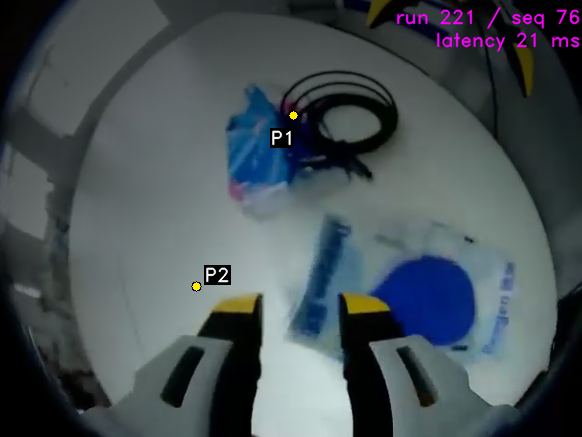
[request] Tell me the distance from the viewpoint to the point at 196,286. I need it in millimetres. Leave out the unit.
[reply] 173
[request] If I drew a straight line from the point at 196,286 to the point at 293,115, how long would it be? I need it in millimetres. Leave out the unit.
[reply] 211
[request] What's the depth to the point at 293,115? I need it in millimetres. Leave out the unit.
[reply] 193
